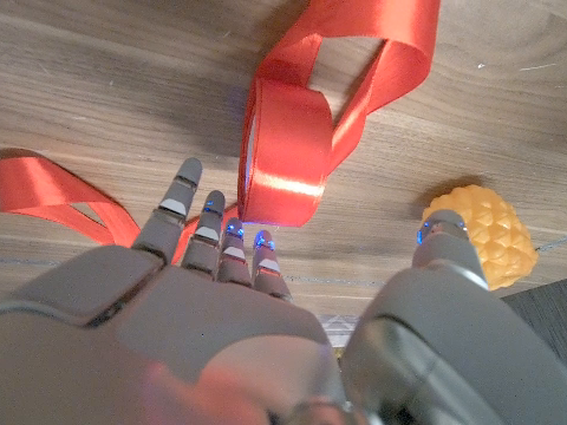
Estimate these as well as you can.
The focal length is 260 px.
Prompt: Say the depth of the surface at (491, 282). (Unit: millimetres)
Response: 262 mm.

Prompt: What's the camera depth reading for the pineapple at pixel (486, 230), in millimetres?
Response: 256 mm.

Prompt: distance from camera to the surface at (286, 275), in millimetres?
Response: 497 mm.

